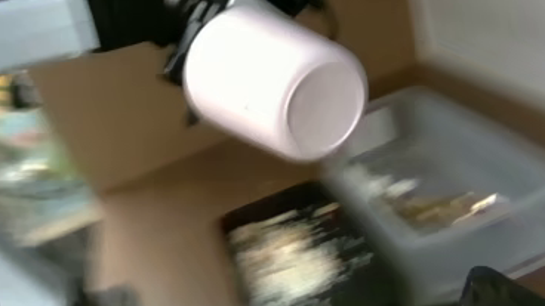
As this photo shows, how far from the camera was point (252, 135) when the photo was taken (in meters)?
0.236

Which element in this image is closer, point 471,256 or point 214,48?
point 214,48

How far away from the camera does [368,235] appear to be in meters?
0.674

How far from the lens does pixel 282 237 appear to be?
71.8 cm

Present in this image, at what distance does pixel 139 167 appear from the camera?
40.35 inches

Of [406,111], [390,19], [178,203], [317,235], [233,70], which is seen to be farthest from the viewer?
[390,19]

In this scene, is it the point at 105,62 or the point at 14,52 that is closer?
the point at 14,52

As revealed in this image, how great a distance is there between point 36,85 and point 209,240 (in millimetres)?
458

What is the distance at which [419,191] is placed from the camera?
71.8 cm

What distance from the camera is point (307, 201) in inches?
30.31

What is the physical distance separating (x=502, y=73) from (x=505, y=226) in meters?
0.482

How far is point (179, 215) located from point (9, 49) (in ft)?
1.806

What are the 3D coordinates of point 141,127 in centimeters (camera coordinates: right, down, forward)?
(-27.6, -5.3, 98.7)

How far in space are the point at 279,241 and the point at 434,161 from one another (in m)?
0.272

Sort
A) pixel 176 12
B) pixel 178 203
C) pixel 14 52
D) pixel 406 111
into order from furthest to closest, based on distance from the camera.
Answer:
pixel 178 203, pixel 406 111, pixel 176 12, pixel 14 52

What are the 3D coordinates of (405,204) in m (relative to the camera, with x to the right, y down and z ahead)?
(0.176, 0.068, 0.679)

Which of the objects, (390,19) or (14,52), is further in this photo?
(390,19)

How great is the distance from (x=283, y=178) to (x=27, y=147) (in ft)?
5.622

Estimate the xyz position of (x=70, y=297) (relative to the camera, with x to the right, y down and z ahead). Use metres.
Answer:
(-0.199, 0.143, 0.466)

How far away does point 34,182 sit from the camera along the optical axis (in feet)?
7.193

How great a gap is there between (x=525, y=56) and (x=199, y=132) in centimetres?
62.4

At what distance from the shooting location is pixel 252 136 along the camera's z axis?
0.238 meters

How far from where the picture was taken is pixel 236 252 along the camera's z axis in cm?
71.0
